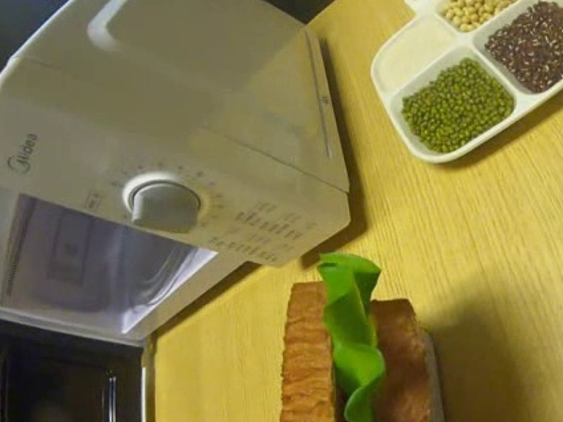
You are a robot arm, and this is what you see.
### Is it more than 0.1 m from the camera to the open microwave at 150,173?
(A) Yes
(B) No
(A) Yes

### Find which of the sandwich at 351,396 and the point at 110,357 lies farther from the camera.
(A) the sandwich at 351,396
(B) the point at 110,357
(B) the point at 110,357

### If I'm looking through this camera, how far away is the point at 363,179?
(A) 0.303 m
(B) 0.074 m
(C) 0.150 m
(A) 0.303 m

### Which sits in front relative to the camera, the point at 375,162 or the point at 448,231?
(A) the point at 448,231
(B) the point at 375,162
(A) the point at 448,231

### Taking 0.09 m as the threshold, is the point at 480,174 beyond it from the camera?
(A) No
(B) Yes
(B) Yes

### Calculate the distance from the point at 448,231 to the sandwich at 351,396.
(A) 0.093 m
(B) 0.150 m
(B) 0.150 m

### Give me the depth of the point at 154,140.
(A) 0.285 m
(B) 0.201 m
(C) 0.142 m
(B) 0.201 m

